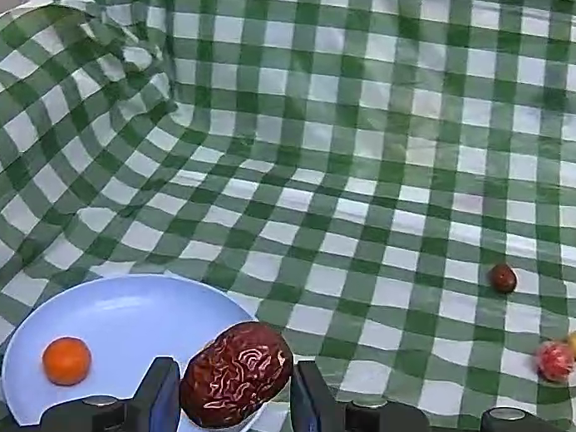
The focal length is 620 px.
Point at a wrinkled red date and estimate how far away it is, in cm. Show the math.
Location: (234, 373)
Opposite edges: (208, 343), (260, 407)
Size in the image = √((260 − 208)² + (407 − 343)²) = 82 px
True size ≈ 1.9 cm
Depth = focal length × true size / size in the image = 620 × 1.9 / 82 = 14.4 cm
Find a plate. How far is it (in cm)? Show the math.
Location: (118, 316)
Opposite edges: (2, 368), (239, 304)
Size in the image = √((239 − 2)² + (368 − 304)²) = 245 px
True size ≈ 19.5 cm
Depth = focal length × true size / size in the image = 620 × 19.5 / 245 = 49.3 cm
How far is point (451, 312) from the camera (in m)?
0.528
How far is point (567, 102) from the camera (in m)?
0.652
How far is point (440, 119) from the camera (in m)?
0.698
